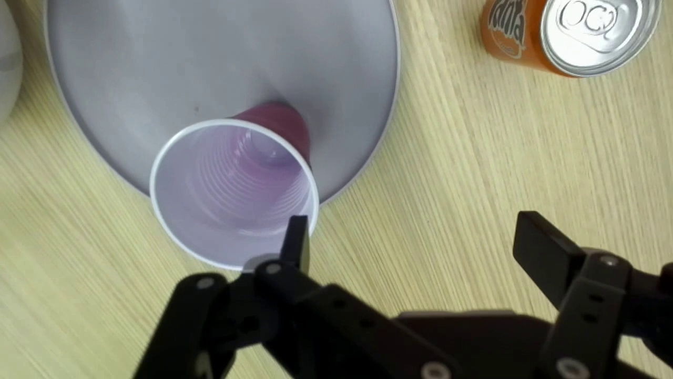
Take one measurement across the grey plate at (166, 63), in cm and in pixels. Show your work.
Actual span ≈ 26.5 cm
Edges: (64, 101), (394, 101)
Apparent span = 394 - 64 = 330 px
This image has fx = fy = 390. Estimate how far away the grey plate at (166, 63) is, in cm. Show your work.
Depth = focal length · actual span / apparent span = 390 · 26.5 / 330 = 31.3 cm
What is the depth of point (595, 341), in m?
0.08
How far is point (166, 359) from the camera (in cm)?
8.2
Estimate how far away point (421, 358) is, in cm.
7.3
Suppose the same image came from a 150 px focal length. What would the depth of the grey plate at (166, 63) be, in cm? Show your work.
Depth = focal length · actual span / apparent span = 150 · 26.5 / 330 = 12.0 cm
